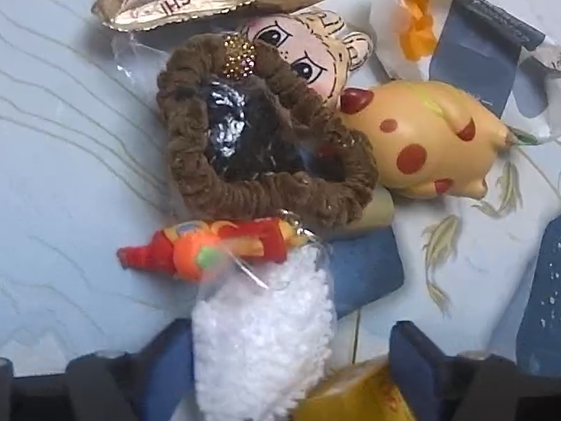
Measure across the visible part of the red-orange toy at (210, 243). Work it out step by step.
Real span ≈ 1.3 cm
Edge pixels: (206, 221), (216, 268)
Span in the image = √((216 - 206)² + (268 - 221)²) = 48 px
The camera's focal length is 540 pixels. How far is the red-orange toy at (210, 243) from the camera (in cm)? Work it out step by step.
Distance = focal length · real span / span in the image = 540 · 1.3 / 48 = 14.6 cm
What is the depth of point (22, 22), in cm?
17.3
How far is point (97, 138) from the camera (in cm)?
17.3
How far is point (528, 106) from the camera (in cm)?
24.8
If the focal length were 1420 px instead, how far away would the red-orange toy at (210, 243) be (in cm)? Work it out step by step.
Distance = focal length · real span / span in the image = 1420 · 1.3 / 48 = 38.5 cm
